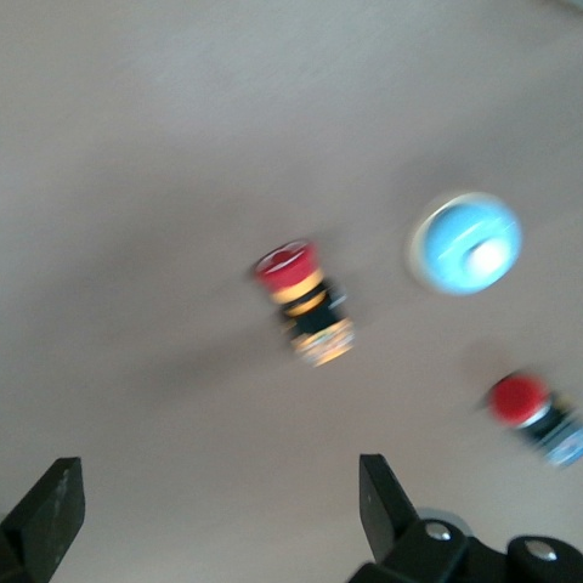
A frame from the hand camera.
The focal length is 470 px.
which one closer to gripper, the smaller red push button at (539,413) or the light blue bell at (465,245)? light blue bell
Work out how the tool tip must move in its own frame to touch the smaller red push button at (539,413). right by 21.9 cm; down by 4.6 cm; forward by 16.4 cm
